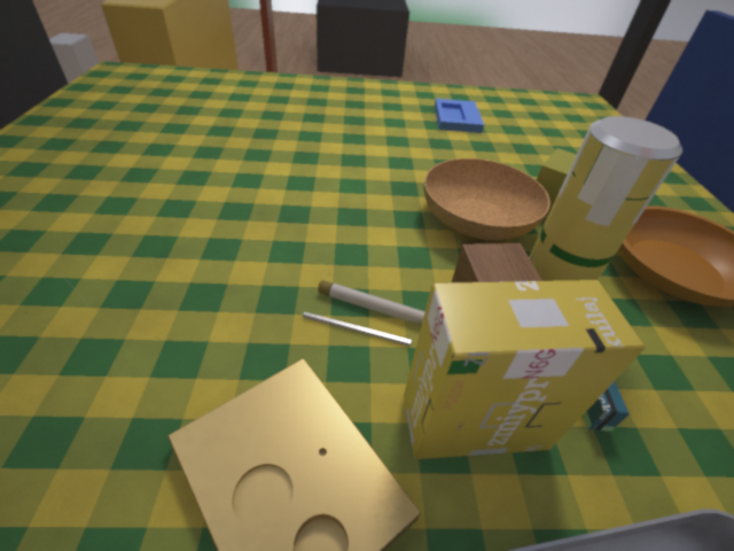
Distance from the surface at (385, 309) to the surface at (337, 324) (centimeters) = 3.7
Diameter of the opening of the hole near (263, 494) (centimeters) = 2.9
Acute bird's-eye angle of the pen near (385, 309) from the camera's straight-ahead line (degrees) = 74
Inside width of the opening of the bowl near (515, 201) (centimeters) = 11.4
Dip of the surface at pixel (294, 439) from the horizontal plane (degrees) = 0
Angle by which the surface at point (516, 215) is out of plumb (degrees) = 60
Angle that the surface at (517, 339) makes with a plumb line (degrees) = 90
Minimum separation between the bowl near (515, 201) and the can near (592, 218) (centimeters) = 1.7
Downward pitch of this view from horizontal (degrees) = 44
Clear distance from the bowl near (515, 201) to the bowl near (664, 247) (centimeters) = 5.8
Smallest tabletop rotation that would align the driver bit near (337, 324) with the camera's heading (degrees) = 78
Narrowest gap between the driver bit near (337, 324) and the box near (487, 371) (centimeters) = 3.7
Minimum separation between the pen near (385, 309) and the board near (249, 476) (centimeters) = 6.3
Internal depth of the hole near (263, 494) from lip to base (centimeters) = 0.3
